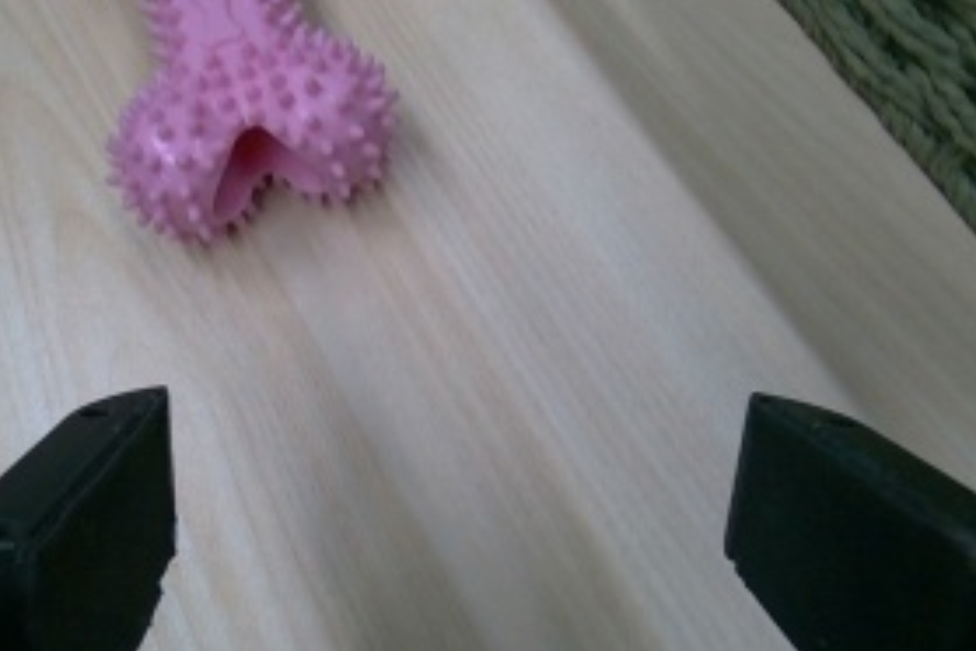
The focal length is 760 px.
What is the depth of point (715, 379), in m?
0.15
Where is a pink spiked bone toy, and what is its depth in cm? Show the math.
Position in the image: (260, 106)
Endpoints: (138, 98), (393, 98)
Apparent size = 393 - 138 = 255 px
True size ~ 5.0 cm
Depth = focal length * true size / apparent size = 760 * 5.0 / 255 = 14.9 cm
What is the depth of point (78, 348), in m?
0.17
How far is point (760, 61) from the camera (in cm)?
16.6
